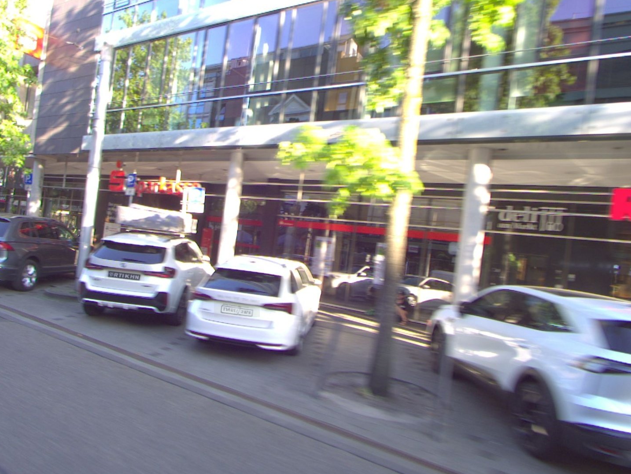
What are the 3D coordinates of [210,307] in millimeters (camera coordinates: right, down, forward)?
(-1554, 991, 6248)

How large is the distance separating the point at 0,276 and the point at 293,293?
6.55 meters

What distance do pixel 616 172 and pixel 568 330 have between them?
5.05 m

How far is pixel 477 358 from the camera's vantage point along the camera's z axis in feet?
19.1

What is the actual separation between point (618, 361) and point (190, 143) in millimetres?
11129

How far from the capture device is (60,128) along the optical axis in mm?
15892

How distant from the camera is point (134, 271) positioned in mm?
7318

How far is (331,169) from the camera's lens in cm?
572

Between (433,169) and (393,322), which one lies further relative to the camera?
(433,169)

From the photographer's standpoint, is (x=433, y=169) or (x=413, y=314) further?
(x=413, y=314)

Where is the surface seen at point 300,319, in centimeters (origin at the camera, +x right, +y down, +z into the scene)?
(-23, 123, 665)

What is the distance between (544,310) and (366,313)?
8.17 m

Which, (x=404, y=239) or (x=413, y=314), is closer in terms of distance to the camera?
(x=404, y=239)

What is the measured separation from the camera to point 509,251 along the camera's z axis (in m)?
11.6

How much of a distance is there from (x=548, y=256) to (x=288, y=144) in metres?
8.42

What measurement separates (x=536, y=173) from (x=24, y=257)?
37.8 feet

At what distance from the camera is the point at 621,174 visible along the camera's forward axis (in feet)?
31.3

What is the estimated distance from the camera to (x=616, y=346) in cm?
397

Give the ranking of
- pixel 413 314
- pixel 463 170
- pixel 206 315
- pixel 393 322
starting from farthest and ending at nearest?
pixel 413 314
pixel 463 170
pixel 206 315
pixel 393 322

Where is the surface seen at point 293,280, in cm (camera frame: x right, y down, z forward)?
(-38, 69, 715)

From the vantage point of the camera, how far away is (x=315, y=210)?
17.3m

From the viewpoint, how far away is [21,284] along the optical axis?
913 cm

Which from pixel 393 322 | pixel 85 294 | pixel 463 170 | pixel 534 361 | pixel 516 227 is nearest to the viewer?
pixel 534 361
